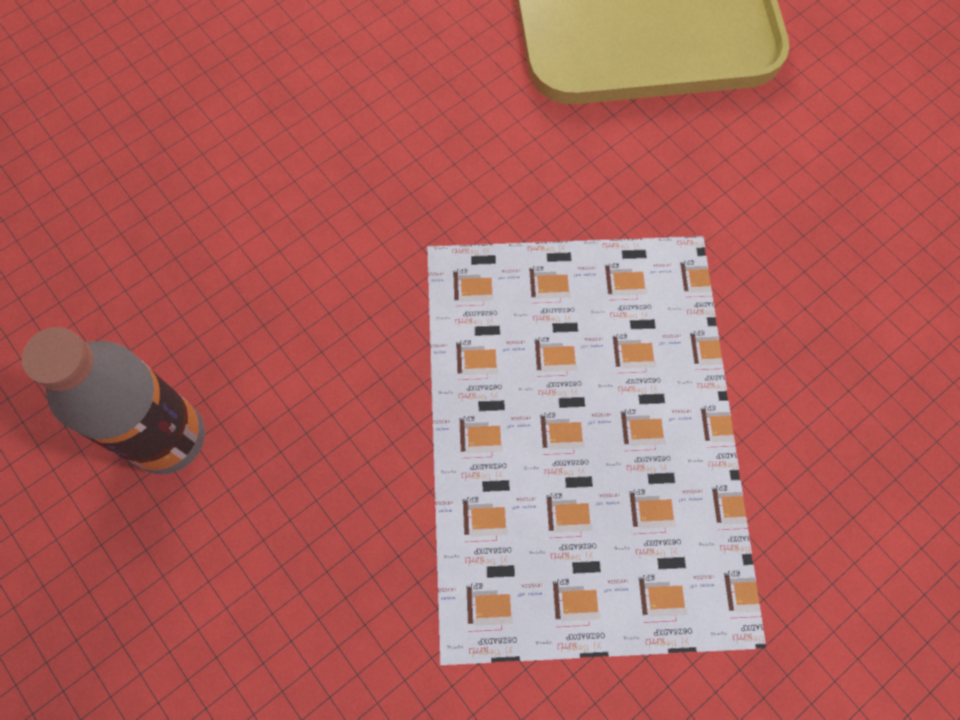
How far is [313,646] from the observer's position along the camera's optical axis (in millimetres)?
535

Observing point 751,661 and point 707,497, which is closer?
point 751,661

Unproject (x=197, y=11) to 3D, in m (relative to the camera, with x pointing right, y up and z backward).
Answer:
(-0.237, 0.292, -0.699)

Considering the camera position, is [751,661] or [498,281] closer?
[751,661]

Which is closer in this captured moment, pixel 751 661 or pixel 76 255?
pixel 751 661

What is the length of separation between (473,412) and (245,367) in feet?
0.55

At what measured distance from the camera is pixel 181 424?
53.2cm

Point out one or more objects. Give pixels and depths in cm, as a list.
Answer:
- bottle (114, 400): 45.2 cm

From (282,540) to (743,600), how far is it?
0.31 m

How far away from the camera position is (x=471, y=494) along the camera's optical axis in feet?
1.86

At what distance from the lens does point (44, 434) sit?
22.76 inches

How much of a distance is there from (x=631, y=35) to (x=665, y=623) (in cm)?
46.6

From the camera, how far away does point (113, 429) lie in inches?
18.32

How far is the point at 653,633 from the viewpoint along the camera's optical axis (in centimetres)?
54.0

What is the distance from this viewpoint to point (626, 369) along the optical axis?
23.61 inches

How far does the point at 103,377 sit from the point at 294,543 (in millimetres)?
177

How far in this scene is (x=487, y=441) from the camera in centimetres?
58.1

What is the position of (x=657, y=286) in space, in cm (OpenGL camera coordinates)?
(13.2, 5.5, -62.2)
